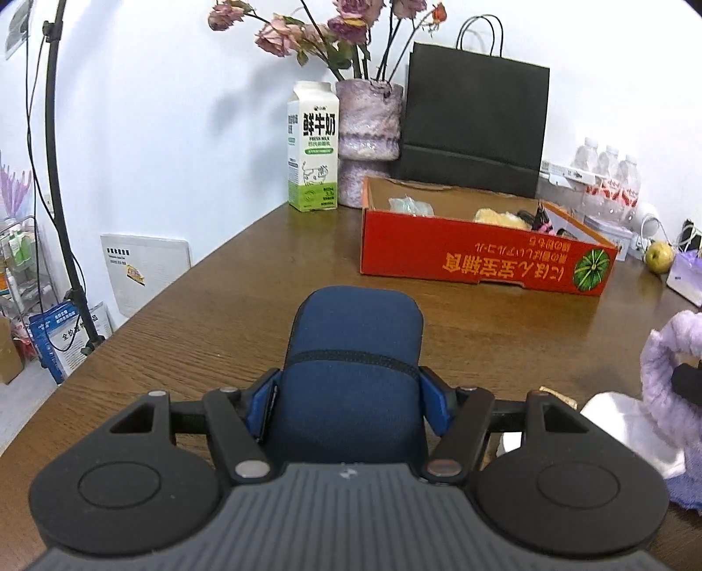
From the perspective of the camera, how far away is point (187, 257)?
849mm

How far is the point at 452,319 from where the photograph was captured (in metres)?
0.279

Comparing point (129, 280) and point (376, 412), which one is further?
point (129, 280)

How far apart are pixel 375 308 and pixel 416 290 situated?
0.538ft

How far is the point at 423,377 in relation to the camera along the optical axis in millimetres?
134

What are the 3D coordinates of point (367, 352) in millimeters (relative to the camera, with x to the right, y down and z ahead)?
(8, 26, 140)

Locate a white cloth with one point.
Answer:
(623, 417)

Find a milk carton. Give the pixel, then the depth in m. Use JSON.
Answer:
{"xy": [313, 149], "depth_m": 0.507}

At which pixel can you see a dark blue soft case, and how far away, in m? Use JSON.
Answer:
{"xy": [355, 351], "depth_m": 0.140}

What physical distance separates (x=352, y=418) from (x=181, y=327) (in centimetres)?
19.4

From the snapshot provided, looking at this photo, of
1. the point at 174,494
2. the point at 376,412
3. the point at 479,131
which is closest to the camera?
the point at 174,494

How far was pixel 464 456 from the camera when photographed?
0.063 m

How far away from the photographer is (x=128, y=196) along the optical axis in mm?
802

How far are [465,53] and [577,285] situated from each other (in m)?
0.419

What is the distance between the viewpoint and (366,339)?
0.147 metres

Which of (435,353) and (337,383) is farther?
(435,353)

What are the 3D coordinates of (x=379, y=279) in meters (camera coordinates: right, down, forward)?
(0.031, -0.014, 0.338)

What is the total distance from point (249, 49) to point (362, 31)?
348 millimetres

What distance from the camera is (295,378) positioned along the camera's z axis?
0.132 meters

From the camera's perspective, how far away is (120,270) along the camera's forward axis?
0.931 m
